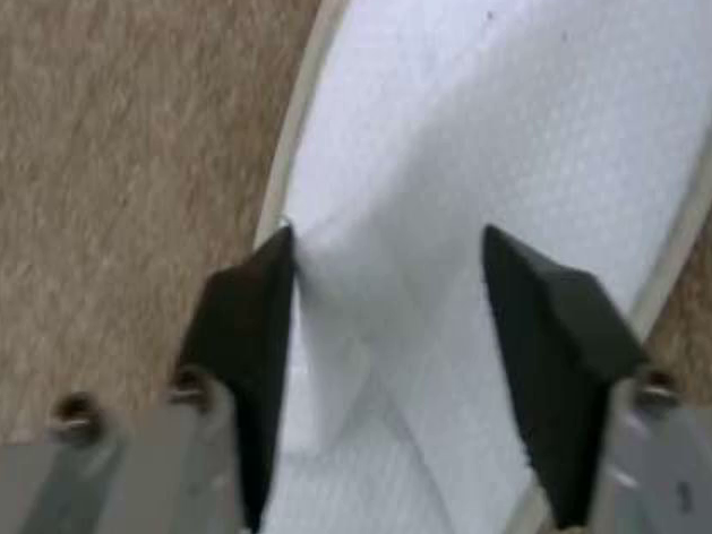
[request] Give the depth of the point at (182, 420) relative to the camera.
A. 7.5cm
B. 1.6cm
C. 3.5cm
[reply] A
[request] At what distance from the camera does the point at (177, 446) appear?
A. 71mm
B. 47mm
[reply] A
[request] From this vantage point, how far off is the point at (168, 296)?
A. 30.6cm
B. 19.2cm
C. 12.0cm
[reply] B
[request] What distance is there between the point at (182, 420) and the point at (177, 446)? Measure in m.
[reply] 0.004m
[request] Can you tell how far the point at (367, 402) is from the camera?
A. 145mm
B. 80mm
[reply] A
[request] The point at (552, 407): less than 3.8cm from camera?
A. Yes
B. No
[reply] B
